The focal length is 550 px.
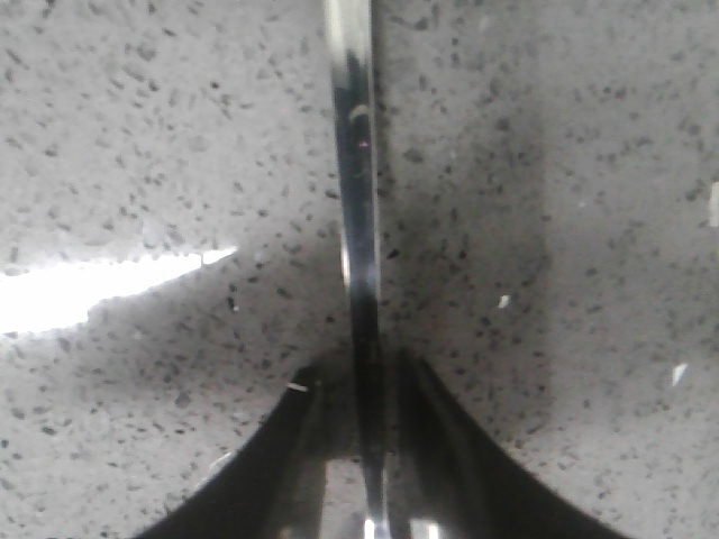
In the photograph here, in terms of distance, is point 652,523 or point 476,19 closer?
point 476,19

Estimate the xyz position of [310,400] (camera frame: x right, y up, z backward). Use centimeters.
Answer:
(-0.8, -2.5, -9.6)

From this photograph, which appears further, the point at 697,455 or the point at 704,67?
the point at 697,455

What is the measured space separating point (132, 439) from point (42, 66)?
0.262 ft

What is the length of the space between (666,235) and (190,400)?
0.370 feet

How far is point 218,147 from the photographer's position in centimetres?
11.2

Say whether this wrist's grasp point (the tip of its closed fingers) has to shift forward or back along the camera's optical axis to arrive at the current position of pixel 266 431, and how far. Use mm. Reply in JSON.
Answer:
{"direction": "back", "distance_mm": 30}

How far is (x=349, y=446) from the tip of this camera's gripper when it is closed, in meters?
0.019

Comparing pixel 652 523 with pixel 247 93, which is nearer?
pixel 247 93

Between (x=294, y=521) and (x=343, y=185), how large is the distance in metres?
0.066

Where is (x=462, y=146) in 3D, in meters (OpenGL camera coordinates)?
(0.022, 0.023, -0.116)

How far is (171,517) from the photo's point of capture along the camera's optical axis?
66mm

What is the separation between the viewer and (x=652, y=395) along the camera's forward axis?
135 millimetres

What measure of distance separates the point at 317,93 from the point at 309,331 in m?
0.051

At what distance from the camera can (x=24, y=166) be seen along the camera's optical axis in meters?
0.109

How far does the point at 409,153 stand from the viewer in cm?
11.5

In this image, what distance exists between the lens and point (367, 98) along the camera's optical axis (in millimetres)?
109

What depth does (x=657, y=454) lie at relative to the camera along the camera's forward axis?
13.9cm

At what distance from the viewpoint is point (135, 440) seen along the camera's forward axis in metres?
0.125

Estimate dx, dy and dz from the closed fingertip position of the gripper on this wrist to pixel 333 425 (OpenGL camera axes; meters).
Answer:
(-0.008, -0.007, -0.011)

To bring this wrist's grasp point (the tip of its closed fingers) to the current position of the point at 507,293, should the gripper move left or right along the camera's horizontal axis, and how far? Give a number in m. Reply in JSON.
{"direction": "right", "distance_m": 0.031}

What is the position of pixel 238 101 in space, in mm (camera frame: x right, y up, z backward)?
(-23, 31, -110)

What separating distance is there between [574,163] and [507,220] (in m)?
0.018

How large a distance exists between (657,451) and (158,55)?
14.6 centimetres

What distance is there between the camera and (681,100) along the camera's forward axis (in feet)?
0.387
